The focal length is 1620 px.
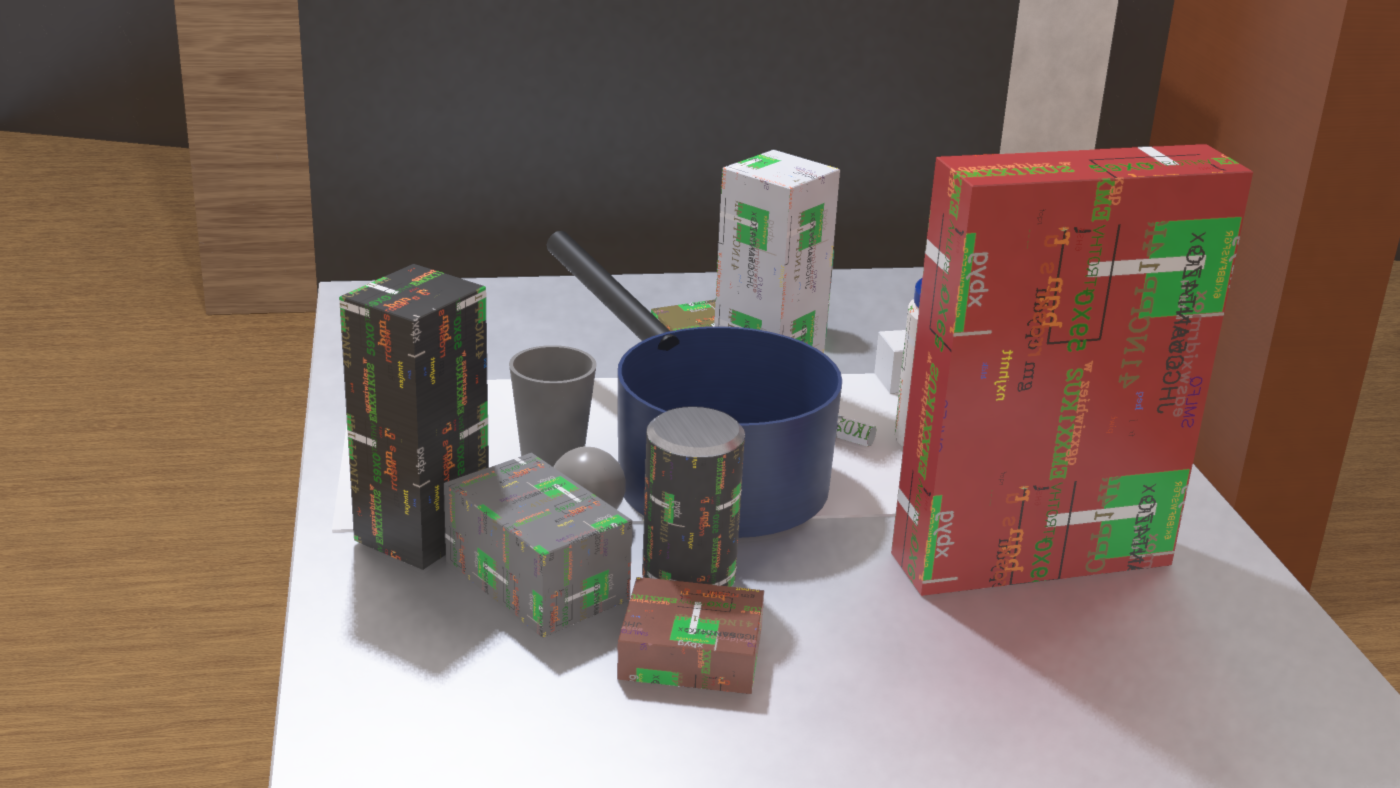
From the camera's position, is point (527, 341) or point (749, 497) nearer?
point (749, 497)

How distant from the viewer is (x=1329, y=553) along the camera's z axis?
8.969ft

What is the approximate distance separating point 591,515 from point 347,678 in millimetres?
191

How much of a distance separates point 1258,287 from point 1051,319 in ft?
4.541

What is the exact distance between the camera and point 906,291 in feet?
5.344

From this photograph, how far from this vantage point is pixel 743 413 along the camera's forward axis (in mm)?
1323

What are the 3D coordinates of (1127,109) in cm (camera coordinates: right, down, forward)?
(103.9, -69.1, 392.6)

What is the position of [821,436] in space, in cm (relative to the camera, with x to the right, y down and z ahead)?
(8.9, 3.1, 118.7)

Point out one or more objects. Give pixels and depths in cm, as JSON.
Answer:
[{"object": "cup", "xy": [552, 403], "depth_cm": 120.6}]

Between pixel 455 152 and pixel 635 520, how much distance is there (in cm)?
61.3

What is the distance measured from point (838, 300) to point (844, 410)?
0.801 feet

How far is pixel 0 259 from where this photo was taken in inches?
142.17

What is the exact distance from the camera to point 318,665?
1033mm

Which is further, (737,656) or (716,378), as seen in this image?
(716,378)

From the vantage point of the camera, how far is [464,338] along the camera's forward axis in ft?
3.601

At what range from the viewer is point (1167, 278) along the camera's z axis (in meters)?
1.069

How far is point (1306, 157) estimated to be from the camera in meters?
2.179

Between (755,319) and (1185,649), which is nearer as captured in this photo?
(1185,649)
